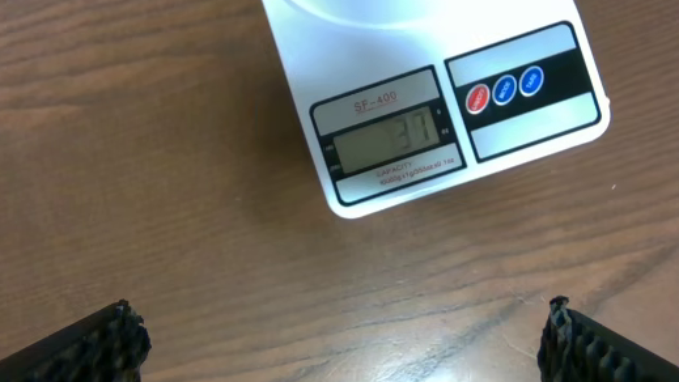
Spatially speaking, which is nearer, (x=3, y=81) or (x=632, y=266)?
(x=632, y=266)

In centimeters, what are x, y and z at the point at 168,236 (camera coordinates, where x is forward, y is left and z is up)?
(24.0, 9.6, -2.5)

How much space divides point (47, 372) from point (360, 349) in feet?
0.577

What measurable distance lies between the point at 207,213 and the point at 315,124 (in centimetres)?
8.1

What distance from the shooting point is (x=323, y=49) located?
0.717 feet

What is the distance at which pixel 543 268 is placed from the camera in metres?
0.223

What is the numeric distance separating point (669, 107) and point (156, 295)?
0.299 meters

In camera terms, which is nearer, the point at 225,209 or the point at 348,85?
the point at 348,85

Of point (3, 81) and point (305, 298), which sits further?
point (3, 81)

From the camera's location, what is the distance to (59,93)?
25.3cm

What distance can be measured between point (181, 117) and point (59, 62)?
8.5 centimetres

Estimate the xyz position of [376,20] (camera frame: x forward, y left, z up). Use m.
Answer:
(0.204, -0.018, 0.083)

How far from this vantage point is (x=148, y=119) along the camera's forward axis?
247mm

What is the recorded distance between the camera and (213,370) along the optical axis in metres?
0.231

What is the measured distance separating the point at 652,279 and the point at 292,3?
0.234 meters

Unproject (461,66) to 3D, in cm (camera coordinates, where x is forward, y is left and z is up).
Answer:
(21.5, -6.2, 6.4)

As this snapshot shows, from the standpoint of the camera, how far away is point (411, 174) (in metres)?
0.218

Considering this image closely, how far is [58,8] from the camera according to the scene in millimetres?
258

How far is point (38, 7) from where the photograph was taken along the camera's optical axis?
260mm

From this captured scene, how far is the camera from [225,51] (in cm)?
24.7

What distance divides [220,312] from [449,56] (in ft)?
0.598
